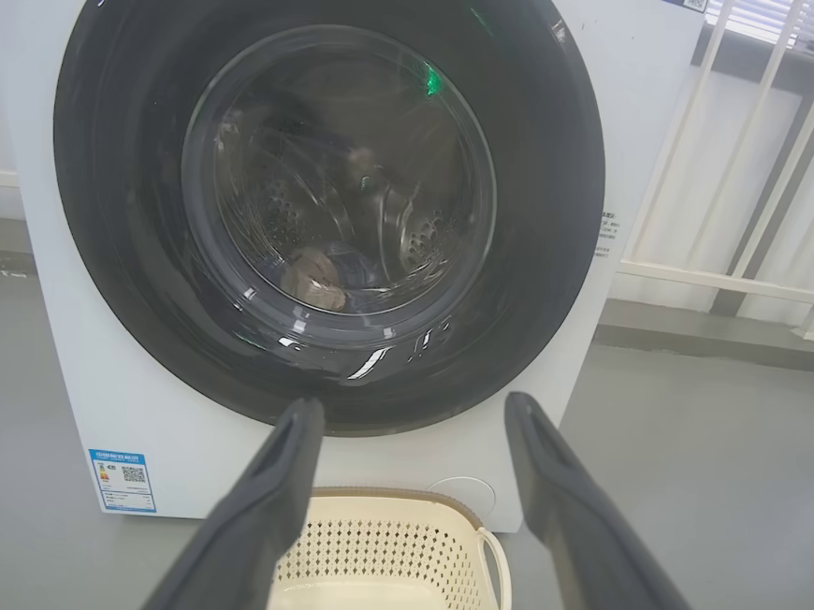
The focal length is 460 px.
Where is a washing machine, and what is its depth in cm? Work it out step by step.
Location: (333, 176)
Edge pixels: (37, 265), (615, 265)
Size in pixels = 615 − 37 = 578 px
Physical size ≈ 55.5 cm
Distance from the camera = focal length × physical size ÷ size in pixels = 460 × 55.5 ÷ 578 = 44.2 cm
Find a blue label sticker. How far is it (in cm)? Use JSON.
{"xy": [121, 469], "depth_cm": 54.9}
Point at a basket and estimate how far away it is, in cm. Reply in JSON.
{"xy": [383, 600], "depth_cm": 55.8}
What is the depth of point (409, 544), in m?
0.566
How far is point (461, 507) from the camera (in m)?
0.534
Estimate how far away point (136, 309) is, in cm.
41.0
